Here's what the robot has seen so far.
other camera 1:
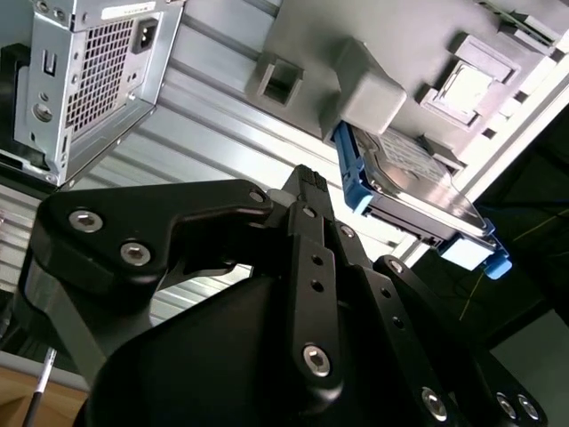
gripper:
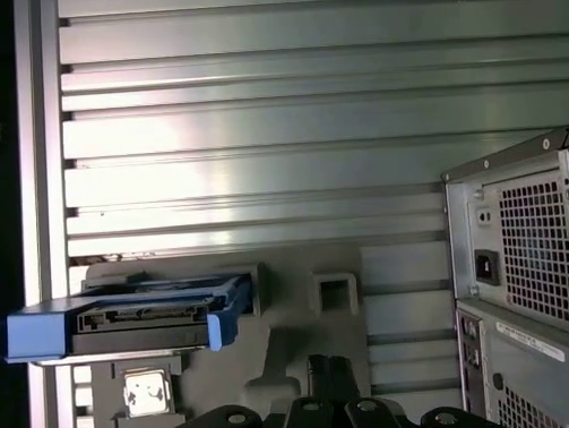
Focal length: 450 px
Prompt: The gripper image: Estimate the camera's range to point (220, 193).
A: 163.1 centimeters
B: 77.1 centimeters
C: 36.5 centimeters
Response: C

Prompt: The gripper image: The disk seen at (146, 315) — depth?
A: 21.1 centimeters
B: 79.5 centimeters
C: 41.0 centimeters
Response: A

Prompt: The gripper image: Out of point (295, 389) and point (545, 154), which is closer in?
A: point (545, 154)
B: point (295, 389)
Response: A

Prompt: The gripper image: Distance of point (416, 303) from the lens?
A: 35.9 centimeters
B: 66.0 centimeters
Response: A

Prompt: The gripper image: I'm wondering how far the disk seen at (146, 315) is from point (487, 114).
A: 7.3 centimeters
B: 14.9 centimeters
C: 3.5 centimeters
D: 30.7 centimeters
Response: D

